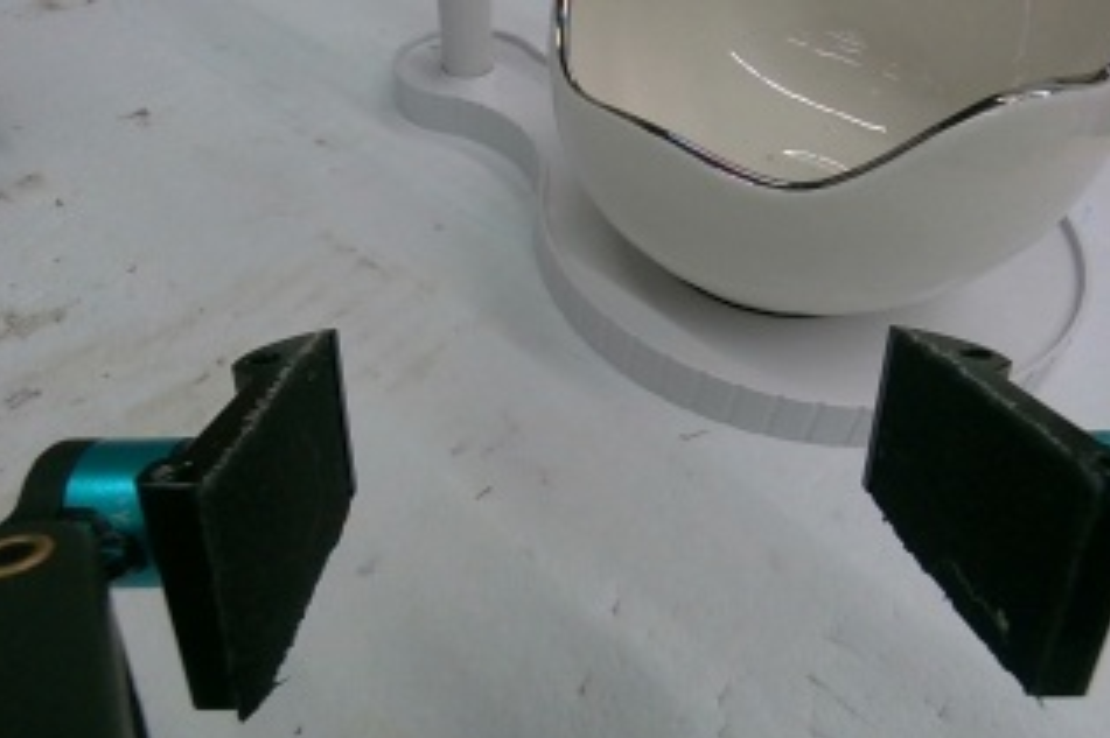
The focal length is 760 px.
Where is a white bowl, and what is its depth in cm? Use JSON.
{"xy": [831, 148], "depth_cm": 22.7}
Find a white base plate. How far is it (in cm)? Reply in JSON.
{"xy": [775, 375], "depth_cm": 19.5}
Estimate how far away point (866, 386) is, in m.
0.193
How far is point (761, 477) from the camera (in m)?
0.189
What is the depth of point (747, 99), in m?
0.231
